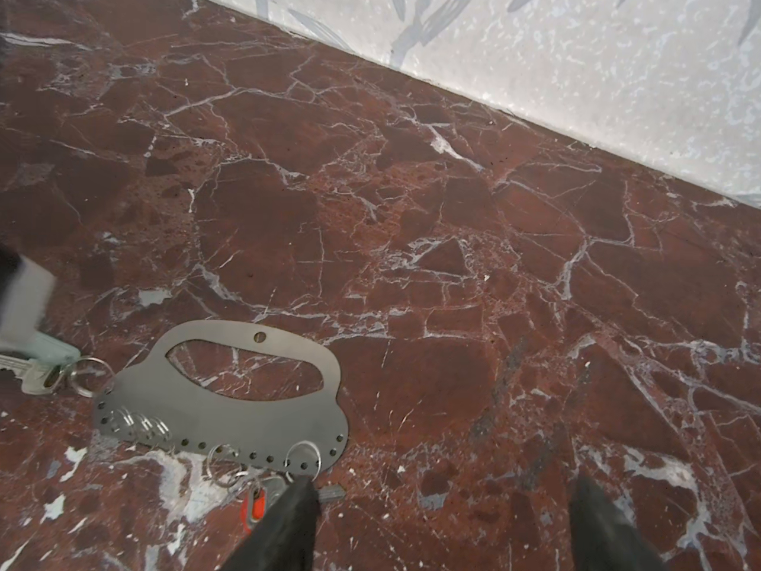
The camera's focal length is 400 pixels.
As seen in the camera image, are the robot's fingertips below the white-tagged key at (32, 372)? Yes.
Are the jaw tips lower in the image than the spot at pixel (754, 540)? No.
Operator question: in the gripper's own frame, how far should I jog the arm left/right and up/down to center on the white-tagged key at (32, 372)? It's 24.7 centimeters left and 7.7 centimeters down in the gripper's frame.
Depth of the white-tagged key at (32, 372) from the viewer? Roughly 24.5 centimeters from the viewpoint.
